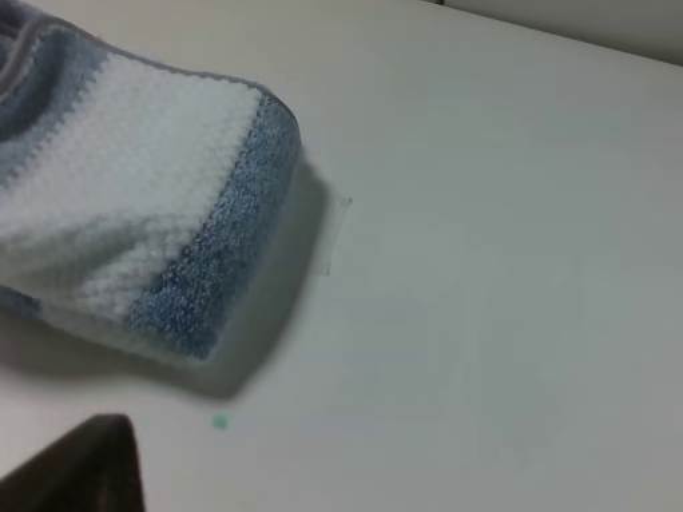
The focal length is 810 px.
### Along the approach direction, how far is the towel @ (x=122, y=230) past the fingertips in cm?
26.3

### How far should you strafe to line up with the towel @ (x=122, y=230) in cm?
left: 13.8

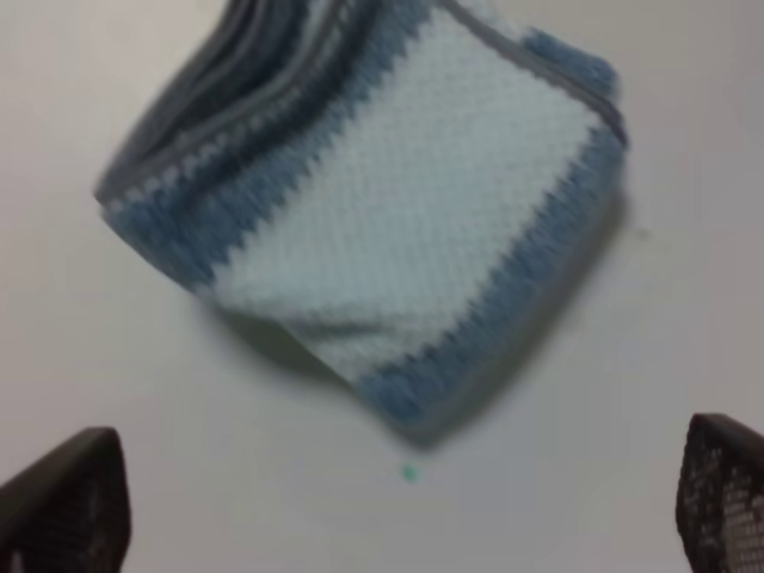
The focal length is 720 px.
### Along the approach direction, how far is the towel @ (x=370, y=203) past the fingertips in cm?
19.6

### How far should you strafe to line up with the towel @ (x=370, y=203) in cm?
left: 0.2

